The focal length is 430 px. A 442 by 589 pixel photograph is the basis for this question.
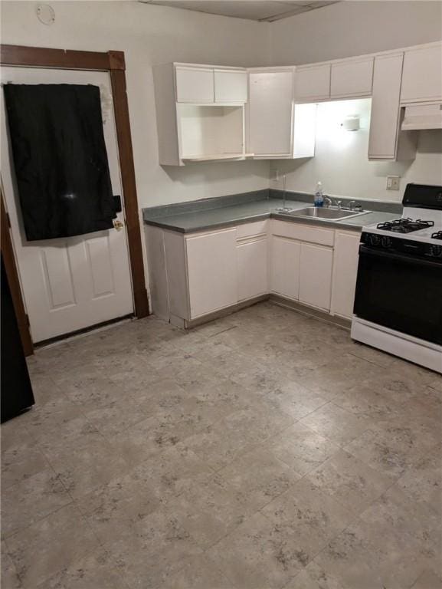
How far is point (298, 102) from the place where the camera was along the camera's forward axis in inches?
149

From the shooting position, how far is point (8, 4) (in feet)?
9.19

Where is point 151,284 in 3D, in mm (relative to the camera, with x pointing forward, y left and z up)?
(4012, 644, 95)

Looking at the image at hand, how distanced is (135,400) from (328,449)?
122cm

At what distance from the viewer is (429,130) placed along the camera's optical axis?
3.26 m

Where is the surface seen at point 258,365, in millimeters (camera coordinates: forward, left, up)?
(3156, -273, -515)

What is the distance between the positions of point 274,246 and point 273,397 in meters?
1.68

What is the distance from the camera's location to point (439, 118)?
2904mm

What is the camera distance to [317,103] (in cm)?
389

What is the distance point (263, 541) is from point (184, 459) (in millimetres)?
609

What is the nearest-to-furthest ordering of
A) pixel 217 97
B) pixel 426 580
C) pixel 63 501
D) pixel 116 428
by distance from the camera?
pixel 426 580
pixel 63 501
pixel 116 428
pixel 217 97

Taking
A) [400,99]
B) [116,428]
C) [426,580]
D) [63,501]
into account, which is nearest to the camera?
[426,580]

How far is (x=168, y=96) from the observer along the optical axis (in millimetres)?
3492

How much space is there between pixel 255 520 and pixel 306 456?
485mm

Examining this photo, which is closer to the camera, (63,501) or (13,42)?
(63,501)

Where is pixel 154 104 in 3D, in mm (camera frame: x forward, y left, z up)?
(3645, 559, 1590)

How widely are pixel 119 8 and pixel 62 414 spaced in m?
2.95

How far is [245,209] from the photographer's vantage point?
4125 mm

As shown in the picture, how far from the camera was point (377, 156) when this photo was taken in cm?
333

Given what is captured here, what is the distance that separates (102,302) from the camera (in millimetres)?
3768

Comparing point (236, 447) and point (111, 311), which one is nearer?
point (236, 447)

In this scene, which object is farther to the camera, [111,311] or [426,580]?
[111,311]

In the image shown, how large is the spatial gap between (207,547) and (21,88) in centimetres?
295
